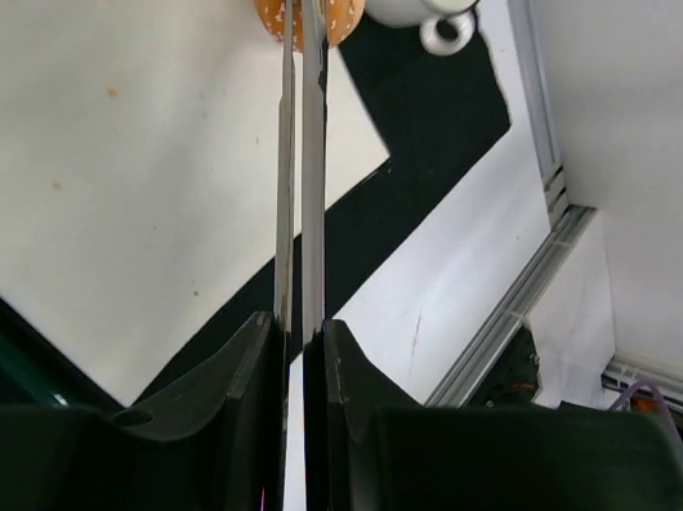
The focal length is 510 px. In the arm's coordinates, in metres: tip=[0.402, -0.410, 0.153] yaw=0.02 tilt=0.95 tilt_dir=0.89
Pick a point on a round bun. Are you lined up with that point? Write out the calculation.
Round bun: at (271, 0)
Where the gripper would land, going straight down: (137, 264)
Gap right in the image ≈ 0.046 m
Gap up in the image ≈ 0.113 m
Image right, in the arm's axes = (cos(yaw), sin(yaw)) = (cos(0.02), sin(0.02)) = (1.000, 0.020)
Image up, in the arm's axes = (-sin(yaw), cos(yaw)) = (-0.020, 1.000)
Move = gap right * image right + gap up * image up = 0.046 * (1.000, 0.020) + 0.113 * (-0.020, 1.000) = (0.044, 0.114) m
New position = tip + move = (0.402, -0.410) + (0.044, 0.114) = (0.446, -0.296) m
Length of the move = sqrt(0.044^2 + 0.114^2) = 0.122 m
Lined up (within 0.02 m)? 0.122 >= 0.02, so no
